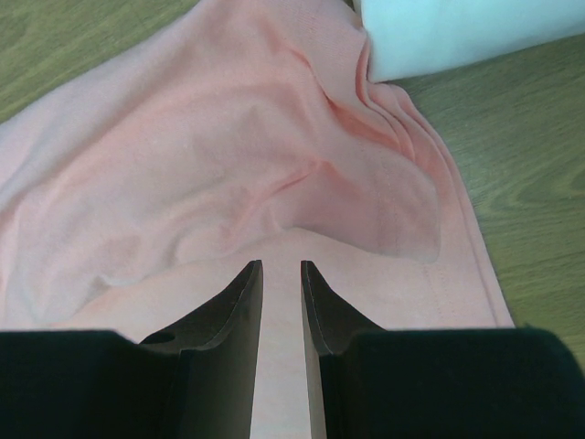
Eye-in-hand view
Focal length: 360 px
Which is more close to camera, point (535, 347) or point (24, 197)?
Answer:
point (535, 347)
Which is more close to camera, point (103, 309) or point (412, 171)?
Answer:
point (412, 171)
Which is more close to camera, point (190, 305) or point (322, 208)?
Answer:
point (322, 208)
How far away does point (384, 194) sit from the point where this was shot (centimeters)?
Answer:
around 17.4 centimeters
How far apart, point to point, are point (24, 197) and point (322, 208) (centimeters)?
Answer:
around 16.8 centimeters
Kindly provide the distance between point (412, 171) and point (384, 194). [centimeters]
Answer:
around 1.7 centimeters
